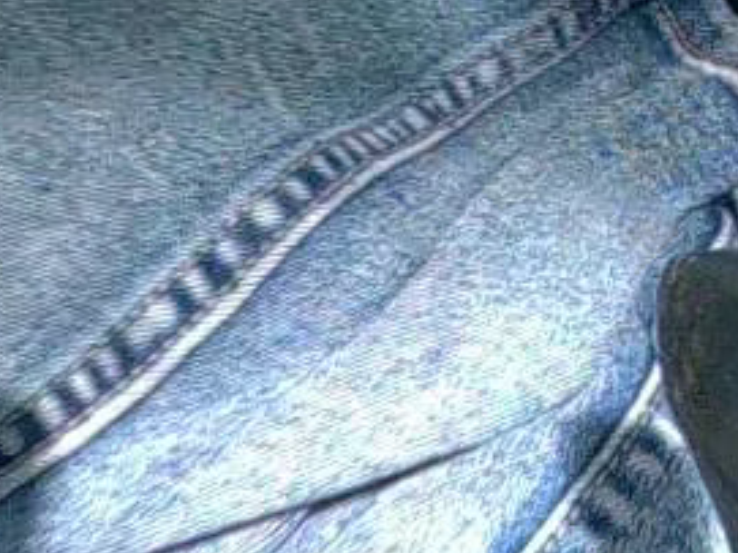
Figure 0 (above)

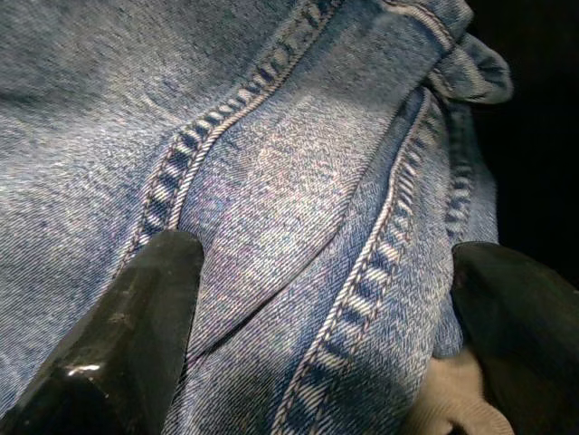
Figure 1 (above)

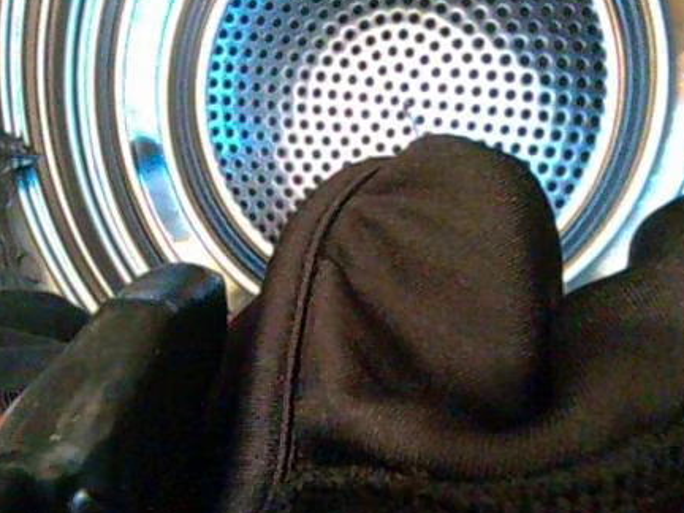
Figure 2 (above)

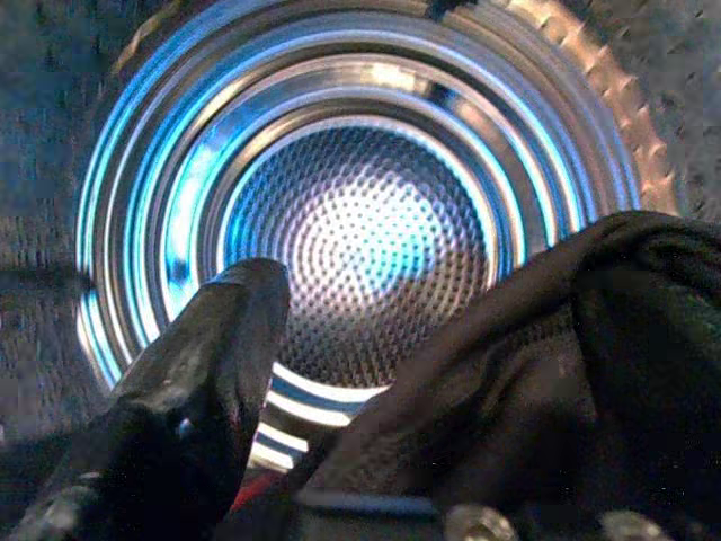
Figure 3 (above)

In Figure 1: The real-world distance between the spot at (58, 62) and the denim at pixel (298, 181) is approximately 0.087 meters.
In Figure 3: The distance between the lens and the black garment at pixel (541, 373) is 0.094 meters.
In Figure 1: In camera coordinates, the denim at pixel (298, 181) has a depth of 0.100 meters.
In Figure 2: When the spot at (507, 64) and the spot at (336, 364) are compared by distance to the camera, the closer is the spot at (336, 364).
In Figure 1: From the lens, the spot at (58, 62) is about 0.115 meters away.
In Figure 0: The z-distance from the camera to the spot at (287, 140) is 0.152 meters.
